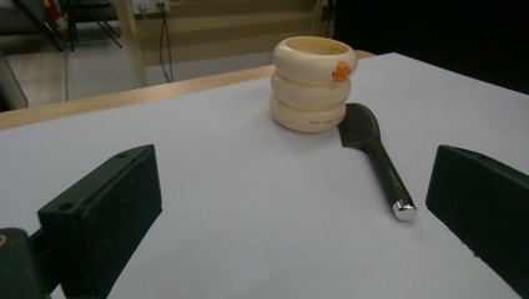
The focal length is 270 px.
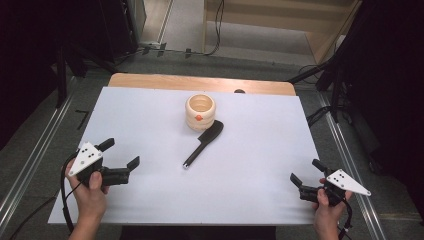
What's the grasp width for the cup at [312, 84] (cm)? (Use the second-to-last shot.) The cup at [312, 84]: about 9.6 centimeters.
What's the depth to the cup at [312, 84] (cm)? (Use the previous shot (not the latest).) It's 30.3 centimeters away.
